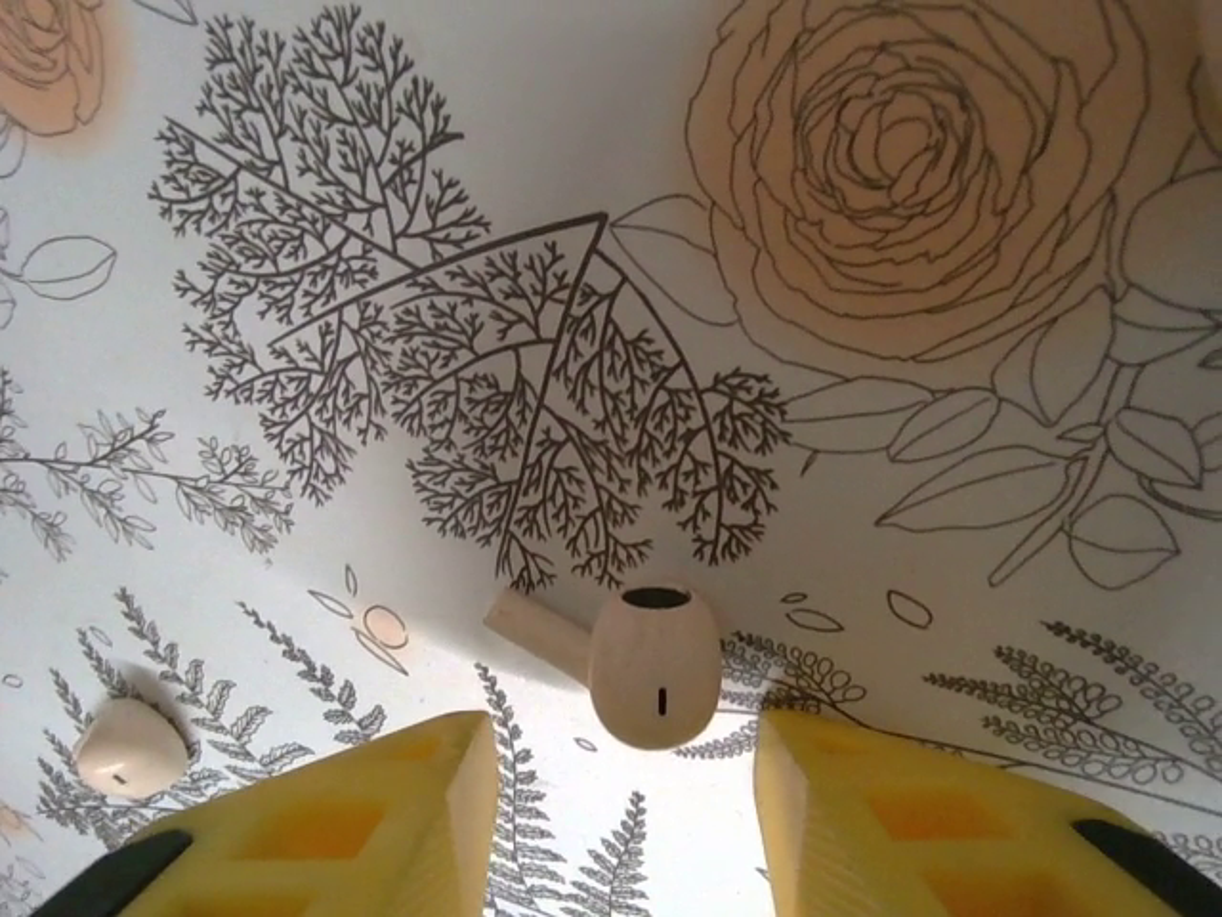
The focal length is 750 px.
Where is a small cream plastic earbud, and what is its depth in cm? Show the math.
Position in the image: (128, 755)
Endpoints: (89, 725), (172, 783)
Span in pixels = √((172 - 89)² + (783 - 725)²) = 101 px
Actual span ≈ 1.8 cm
Depth = focal length × actual span / span in pixels = 750 × 1.8 / 101 = 13.4 cm
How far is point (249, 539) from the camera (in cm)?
11.3
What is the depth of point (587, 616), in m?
0.095
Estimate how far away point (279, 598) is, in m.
0.116
